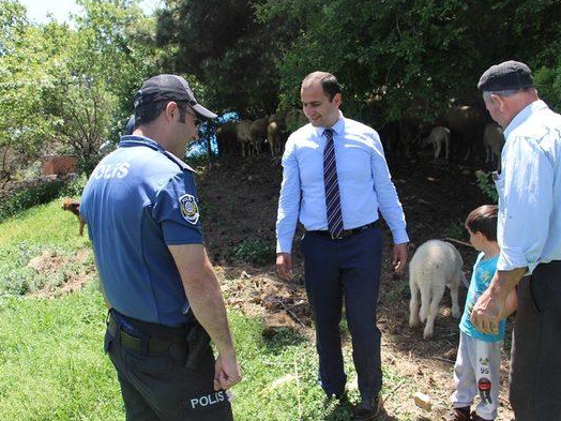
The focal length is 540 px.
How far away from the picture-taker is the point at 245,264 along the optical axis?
7.71 metres

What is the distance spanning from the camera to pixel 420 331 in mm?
5402

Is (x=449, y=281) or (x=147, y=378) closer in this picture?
(x=147, y=378)

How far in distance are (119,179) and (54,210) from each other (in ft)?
46.6

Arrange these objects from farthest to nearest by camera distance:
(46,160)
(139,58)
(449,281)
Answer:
1. (46,160)
2. (139,58)
3. (449,281)

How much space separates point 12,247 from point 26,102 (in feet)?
26.3

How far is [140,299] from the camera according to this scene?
2.38 metres

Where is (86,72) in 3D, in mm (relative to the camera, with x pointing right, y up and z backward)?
(-7427, 5282, -20664)

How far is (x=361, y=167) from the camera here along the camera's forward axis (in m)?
3.66

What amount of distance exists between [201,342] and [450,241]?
572cm

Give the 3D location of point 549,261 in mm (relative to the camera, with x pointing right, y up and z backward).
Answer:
(1309, -250, -2603)

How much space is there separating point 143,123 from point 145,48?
12.9 m

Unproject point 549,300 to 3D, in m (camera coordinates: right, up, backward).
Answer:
(1.31, -0.44, -2.61)

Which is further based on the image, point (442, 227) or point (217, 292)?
point (442, 227)

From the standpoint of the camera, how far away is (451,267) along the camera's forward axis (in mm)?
5260

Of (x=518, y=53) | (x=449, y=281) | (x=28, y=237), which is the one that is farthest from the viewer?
(x=28, y=237)

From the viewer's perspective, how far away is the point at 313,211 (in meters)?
3.72

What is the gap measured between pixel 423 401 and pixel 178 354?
7.55ft

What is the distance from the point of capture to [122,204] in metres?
2.29

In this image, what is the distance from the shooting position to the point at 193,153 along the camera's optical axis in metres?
16.2

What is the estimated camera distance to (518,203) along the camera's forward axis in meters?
2.46

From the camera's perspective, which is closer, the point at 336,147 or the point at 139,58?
the point at 336,147

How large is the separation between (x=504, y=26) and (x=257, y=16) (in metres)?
4.21
